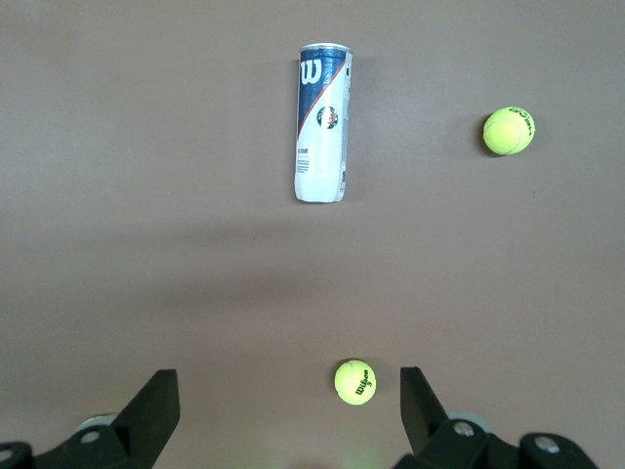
> Find the left/right offset of the can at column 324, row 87 relative to the tips of the gripper. Use cm.
Right: 2.7 centimetres
> Along the gripper's pointing direction, how far is the fingertip plane from the can (cm)?
35.9 centimetres
